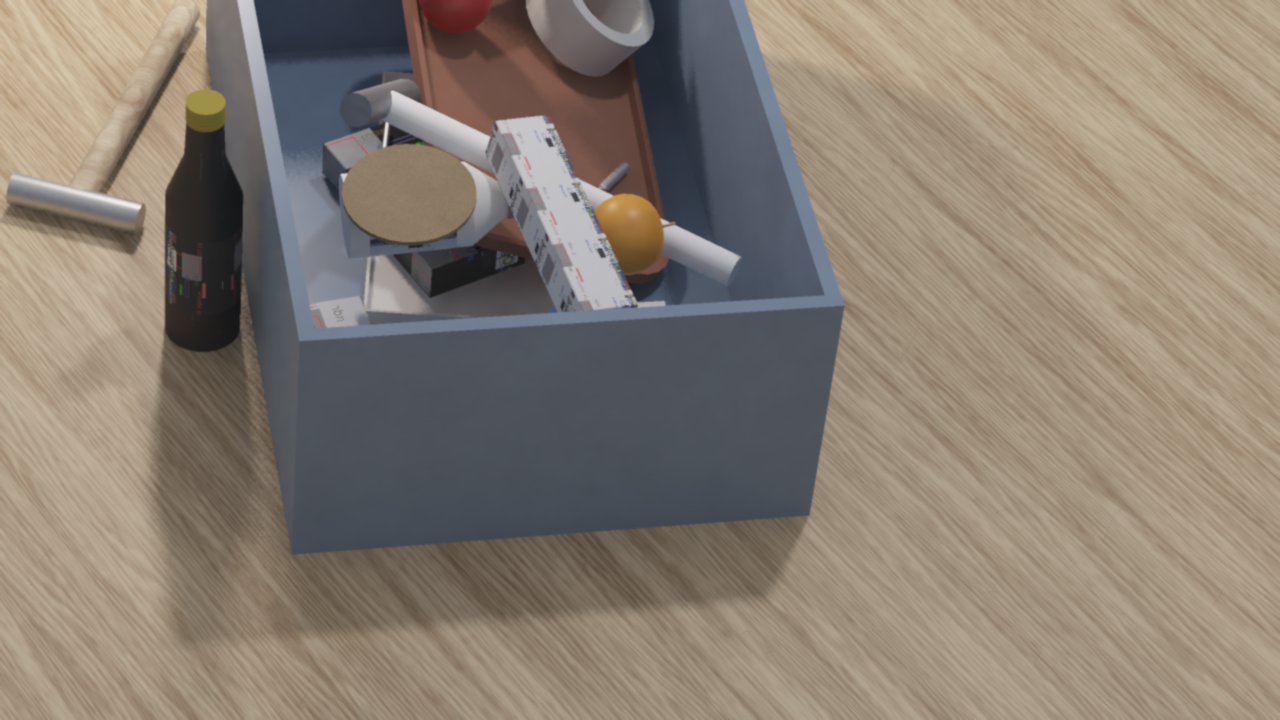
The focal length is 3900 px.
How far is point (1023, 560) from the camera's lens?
117.41 inches

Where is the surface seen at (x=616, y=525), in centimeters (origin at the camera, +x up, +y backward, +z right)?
(-12.6, -296.4, -1.8)

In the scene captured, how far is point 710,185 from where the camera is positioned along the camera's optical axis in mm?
3211

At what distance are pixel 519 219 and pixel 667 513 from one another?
25.4cm

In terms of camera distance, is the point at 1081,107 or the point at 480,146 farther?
the point at 1081,107

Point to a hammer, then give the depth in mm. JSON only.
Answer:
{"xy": [111, 141], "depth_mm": 3207}

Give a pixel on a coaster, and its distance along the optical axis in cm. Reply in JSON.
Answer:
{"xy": [409, 194], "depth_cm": 298.9}

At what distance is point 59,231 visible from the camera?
315.8 centimetres

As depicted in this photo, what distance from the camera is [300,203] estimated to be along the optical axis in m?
3.204

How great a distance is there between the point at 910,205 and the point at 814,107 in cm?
14.3

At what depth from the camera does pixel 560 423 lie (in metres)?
2.876

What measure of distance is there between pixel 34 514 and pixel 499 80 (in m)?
0.562

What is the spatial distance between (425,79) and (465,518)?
41.3 cm

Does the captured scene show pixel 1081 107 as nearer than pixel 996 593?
No

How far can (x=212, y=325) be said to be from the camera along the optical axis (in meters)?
3.053

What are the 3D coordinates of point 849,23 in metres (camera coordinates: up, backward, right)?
(0.297, -3.446, 0.185)

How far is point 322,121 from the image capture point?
3282 mm

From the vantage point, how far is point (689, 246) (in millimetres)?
3026

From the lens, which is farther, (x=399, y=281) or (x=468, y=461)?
(x=399, y=281)
